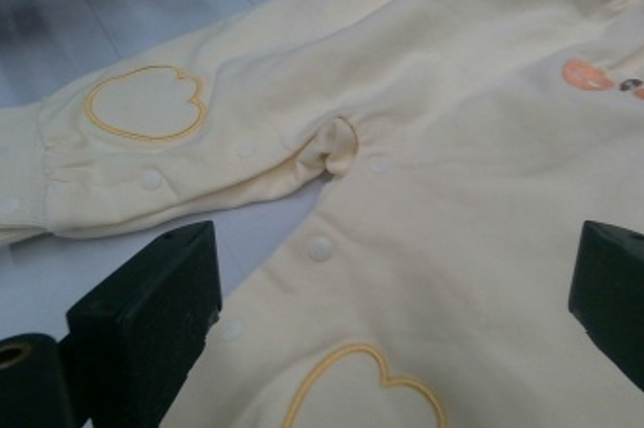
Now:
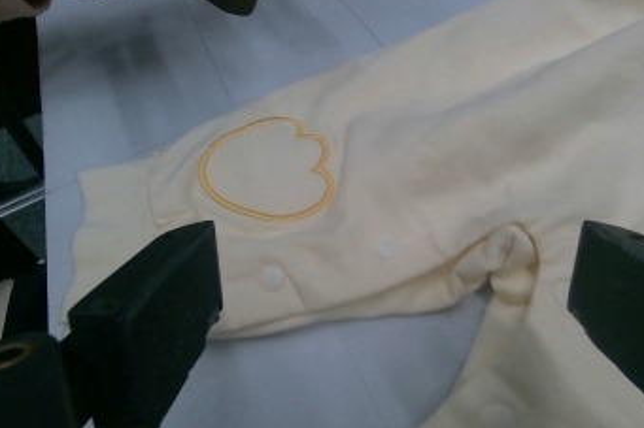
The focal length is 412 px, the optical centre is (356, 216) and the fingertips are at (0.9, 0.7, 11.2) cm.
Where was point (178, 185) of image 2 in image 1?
[65, 116]
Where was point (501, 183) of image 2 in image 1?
[339, 97]
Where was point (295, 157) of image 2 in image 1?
[174, 93]
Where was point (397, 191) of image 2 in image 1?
[255, 107]
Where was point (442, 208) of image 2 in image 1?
[291, 116]
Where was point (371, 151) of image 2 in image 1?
[233, 81]
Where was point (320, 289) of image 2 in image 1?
[191, 183]
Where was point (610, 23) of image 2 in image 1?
out of view
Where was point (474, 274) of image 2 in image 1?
[311, 158]
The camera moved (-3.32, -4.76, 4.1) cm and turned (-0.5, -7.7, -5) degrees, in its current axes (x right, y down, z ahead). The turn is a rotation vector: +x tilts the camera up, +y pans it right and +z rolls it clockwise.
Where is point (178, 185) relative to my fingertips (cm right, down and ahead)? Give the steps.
Same point in image 1: (65, 116)
Lens distortion: small
Corrected for the turn = (65, 116) rotated by (0.5, 7.7, 5) degrees = (150, 99)
Disparity in y = 99 - 185 = -86 px
Pixels from centre = 99 - 216 = -117 px
Depth = (focal length * move down - pixels from centre * move ahead) / disparity = (412 * (-4.76) - (-117) * 4.1) / (-86) = (-1961.12 - (-479.7)) / (-86) = -1481.42 / (-86) = 17.2 cm
Right of the camera = (x - centre x) * depth / focal length = (178 - 356) * 17.2 / 412 = -7.4 cm
Down from the camera = (y - centre y) * depth / focal length = (185 - 216) * 17.2 / 412 = -1.3 cm
From the fingertips = (right, down, depth) - fingertips = (-7.4, -1.3, 17.2) - (0.9, 0.7, 11.2) = (-8.3, -2.0, 6.0) cm
Between the fingers? no
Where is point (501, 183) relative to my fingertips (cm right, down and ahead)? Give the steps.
Same point in image 1: (339, 97)
Lens distortion: small
Corrected for the turn = (339, 97) rotated by (0.5, 7.7, 5) degrees = (405, 94)
Disparity in x = 405 - 501 = -96 px
Pixels from centre = 405 - 356 = 49 px
Depth = (focal length * move right - pixels from centre * move ahead) / disparity = (412 * (-3.32) - 49 * 4.1) / (-96) = (-1367.84 - 200.9) / (-96) = -1568.74 / (-96) = 16.3 cm
Right of the camera = (x - centre x) * depth / focal length = (501 - 356) * 16.3 / 412 = 5.7 cm
Down from the camera = (y - centre y) * depth / focal length = (183 - 216) * 16.3 / 412 = -1.3 cm
From the fingertips = (right, down, depth) - fingertips = (5.7, -1.3, 16.3) - (0.9, 0.7, 11.2) = (4.8, -2.0, 5.1) cm
Between the fingers? no
